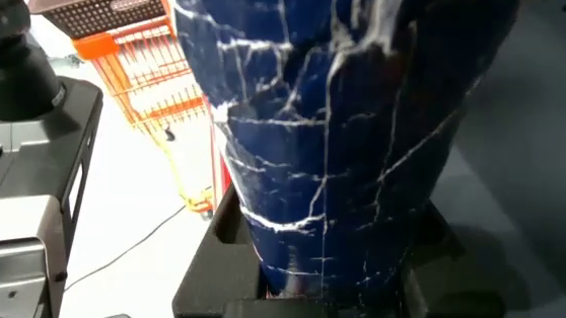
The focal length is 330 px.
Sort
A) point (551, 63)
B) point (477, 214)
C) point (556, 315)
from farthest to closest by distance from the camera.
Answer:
point (551, 63), point (477, 214), point (556, 315)

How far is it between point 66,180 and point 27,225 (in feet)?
0.21

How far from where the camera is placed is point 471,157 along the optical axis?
206 mm

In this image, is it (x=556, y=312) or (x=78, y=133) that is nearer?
(x=556, y=312)

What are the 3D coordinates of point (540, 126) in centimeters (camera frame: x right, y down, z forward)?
(17.2, -2.2, 21.2)

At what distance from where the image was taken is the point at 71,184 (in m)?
0.38

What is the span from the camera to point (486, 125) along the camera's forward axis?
0.725 ft

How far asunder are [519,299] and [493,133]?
0.11 metres

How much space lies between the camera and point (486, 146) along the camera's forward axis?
0.21 m

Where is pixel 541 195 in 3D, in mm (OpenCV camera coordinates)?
(147, 21, 181)

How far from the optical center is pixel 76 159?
0.41m

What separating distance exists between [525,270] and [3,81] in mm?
513

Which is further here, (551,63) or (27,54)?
(27,54)

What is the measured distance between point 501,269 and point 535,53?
200 millimetres

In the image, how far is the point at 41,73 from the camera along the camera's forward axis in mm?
414

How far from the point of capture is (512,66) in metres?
0.26

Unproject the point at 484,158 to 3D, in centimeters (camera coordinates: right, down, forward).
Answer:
(12.7, 0.0, 20.4)

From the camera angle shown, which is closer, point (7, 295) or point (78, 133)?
point (7, 295)

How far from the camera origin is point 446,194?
0.19 m

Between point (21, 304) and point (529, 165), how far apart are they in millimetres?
409

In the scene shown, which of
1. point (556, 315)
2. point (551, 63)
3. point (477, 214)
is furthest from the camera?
point (551, 63)

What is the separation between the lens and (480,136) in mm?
215

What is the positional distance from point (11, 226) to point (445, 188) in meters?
0.38
